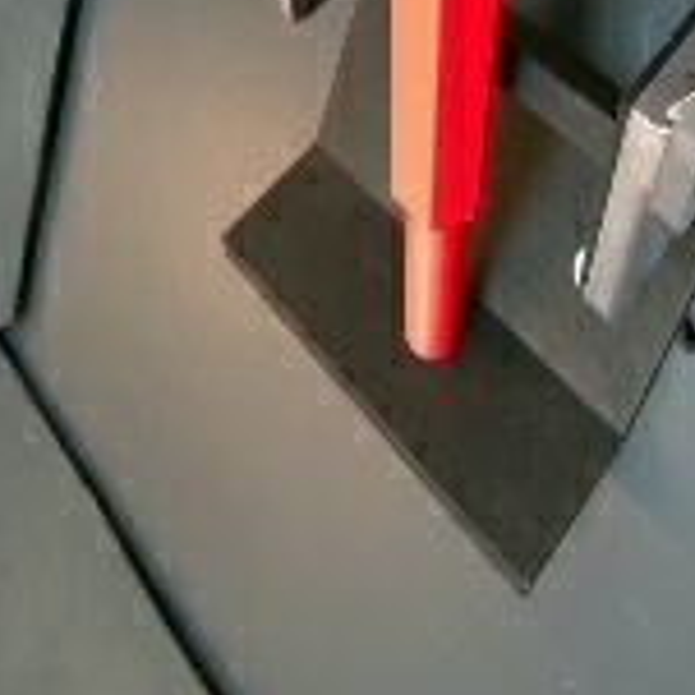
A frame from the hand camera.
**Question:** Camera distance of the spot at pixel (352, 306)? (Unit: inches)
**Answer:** 8.2

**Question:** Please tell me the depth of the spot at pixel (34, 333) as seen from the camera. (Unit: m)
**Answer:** 0.376

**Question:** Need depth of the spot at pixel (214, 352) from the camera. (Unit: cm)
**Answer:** 29.1

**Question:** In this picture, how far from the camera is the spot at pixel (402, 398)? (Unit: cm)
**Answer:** 19.4

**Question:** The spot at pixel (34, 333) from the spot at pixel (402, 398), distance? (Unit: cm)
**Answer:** 25.1

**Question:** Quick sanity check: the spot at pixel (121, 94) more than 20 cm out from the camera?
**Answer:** yes

